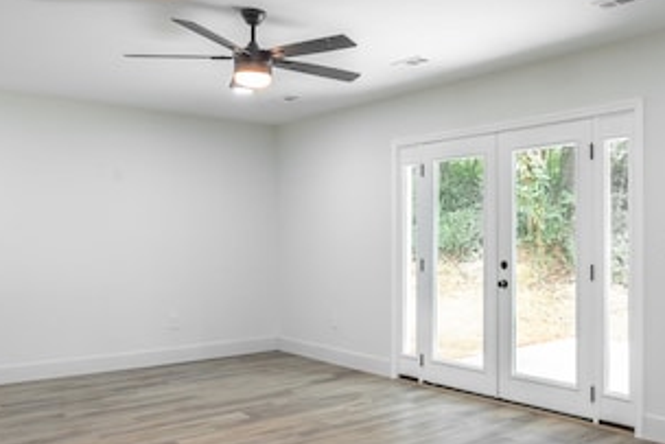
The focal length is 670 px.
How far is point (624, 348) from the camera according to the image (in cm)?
444

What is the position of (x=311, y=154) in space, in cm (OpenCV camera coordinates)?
(-20, -76, 759)

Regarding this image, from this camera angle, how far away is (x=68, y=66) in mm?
5587

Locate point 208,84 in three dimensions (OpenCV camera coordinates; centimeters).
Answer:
(-105, -121, 603)

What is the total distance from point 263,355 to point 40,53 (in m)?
3.99

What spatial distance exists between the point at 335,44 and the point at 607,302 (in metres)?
2.58

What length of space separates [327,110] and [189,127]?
5.11 feet

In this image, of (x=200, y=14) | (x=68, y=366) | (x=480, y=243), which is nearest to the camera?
(x=200, y=14)

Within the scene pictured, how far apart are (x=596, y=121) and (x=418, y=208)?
1.98 metres

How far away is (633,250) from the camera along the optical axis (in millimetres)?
4345

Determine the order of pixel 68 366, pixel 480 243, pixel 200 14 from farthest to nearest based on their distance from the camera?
1. pixel 68 366
2. pixel 480 243
3. pixel 200 14

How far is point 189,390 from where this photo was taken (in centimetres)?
607

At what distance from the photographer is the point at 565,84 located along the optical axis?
16.0 ft

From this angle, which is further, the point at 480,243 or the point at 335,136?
the point at 335,136

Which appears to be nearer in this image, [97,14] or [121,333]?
[97,14]

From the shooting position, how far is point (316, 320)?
748 cm

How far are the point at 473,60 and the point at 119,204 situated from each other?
400 centimetres

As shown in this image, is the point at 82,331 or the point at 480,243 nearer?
the point at 480,243

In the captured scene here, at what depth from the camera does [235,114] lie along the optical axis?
7.49 metres

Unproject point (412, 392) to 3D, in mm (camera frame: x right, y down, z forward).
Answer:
(710, 1478, 5764)

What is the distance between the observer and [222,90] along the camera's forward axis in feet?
20.7

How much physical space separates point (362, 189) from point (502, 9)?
10.2 ft

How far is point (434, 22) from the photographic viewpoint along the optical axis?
422 centimetres
